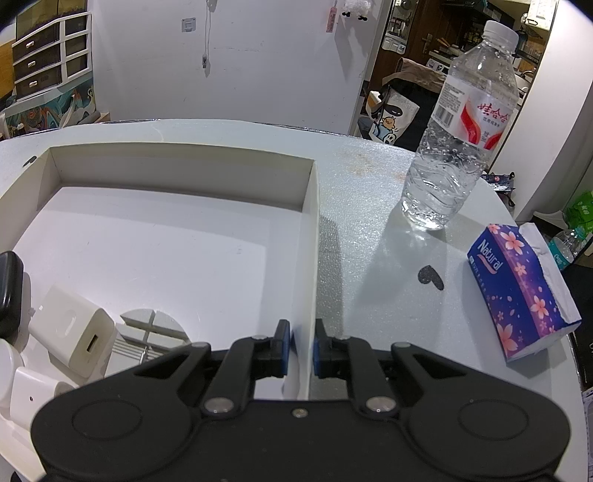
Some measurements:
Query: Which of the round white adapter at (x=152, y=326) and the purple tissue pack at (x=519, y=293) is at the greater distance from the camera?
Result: The purple tissue pack is more distant.
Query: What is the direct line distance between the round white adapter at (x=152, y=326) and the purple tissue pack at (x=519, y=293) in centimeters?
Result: About 26.3 cm apart.
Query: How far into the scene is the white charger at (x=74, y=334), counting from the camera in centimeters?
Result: Approximately 11.5 cm.
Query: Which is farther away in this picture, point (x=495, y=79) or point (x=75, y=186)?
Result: Point (x=75, y=186) is deeper.
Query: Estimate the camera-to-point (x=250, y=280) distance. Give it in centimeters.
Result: Depth: 19.6 cm.
